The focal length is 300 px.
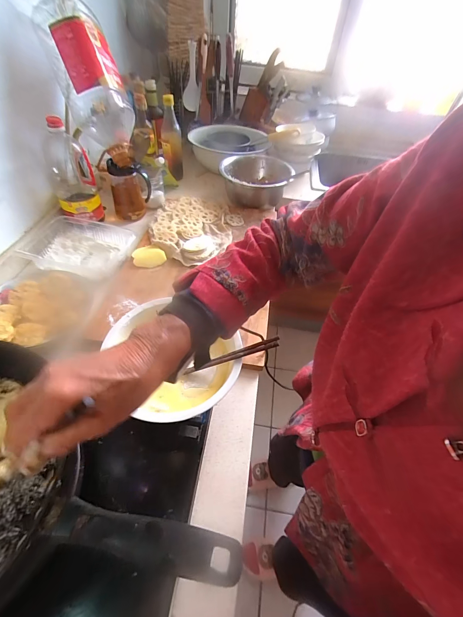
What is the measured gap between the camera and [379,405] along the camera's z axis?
0.210m

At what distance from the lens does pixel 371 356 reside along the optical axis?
0.225m

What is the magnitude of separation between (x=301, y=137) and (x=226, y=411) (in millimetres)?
973

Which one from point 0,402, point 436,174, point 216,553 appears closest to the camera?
point 436,174

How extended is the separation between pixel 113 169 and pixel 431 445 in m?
0.863

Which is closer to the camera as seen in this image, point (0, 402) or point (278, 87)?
point (0, 402)

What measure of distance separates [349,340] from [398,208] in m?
0.105

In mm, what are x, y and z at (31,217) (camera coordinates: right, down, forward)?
(-496, -226, 736)

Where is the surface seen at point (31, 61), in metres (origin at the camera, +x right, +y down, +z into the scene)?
(-0.454, -0.561, 0.673)

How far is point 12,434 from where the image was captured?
0.204 metres

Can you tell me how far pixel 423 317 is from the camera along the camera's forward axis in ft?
0.638

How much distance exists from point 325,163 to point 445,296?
1424 millimetres

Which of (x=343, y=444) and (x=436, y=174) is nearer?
(x=436, y=174)

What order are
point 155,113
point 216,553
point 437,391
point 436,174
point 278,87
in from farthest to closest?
point 278,87, point 155,113, point 216,553, point 436,174, point 437,391

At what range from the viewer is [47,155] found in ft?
2.486

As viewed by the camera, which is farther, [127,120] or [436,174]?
[127,120]

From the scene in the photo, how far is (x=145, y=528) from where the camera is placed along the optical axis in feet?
0.767

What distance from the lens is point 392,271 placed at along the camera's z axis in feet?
0.689

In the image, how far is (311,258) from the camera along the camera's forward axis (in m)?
0.304

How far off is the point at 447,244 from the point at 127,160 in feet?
2.508

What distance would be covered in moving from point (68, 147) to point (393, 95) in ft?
4.387

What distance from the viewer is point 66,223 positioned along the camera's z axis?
764 millimetres

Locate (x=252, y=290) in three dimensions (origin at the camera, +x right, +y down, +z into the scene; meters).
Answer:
(0.021, -0.018, 0.305)
